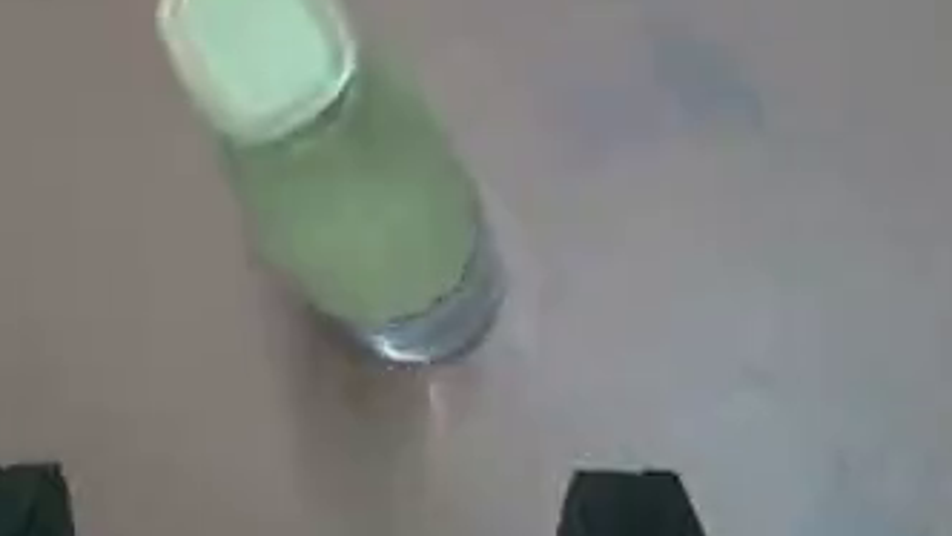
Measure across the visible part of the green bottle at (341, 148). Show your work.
Real size: about 5.8 cm
Opposite edges: (241, 206), (423, 101)
Apparent size = sqrt((423 - 241)^2 + (206 - 101)^2) = 210 px
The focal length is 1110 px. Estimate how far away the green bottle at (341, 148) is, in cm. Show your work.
Depth = focal length * real size / apparent size = 1110 * 5.8 / 210 = 30.7 cm
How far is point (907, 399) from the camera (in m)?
0.412
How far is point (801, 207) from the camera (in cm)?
44.6
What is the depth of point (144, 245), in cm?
49.5
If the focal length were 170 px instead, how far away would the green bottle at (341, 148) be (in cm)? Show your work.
Depth = focal length * real size / apparent size = 170 * 5.8 / 210 = 4.7 cm
